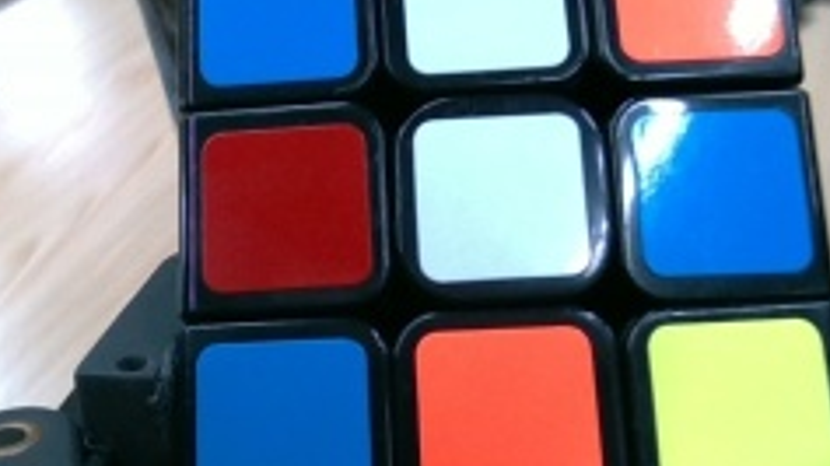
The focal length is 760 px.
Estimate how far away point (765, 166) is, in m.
0.077
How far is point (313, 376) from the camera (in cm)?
7.7
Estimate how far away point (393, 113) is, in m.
0.083
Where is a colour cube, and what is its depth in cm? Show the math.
Pixel: (509, 296)
Edges: (182, 239), (822, 213)
Size in pixels = sqrt((822 - 182)^2 + (239 - 213)^2) = 641 px
Real size: about 6.6 cm
Depth = focal length * real size / size in pixels = 760 * 6.6 / 641 = 7.8 cm
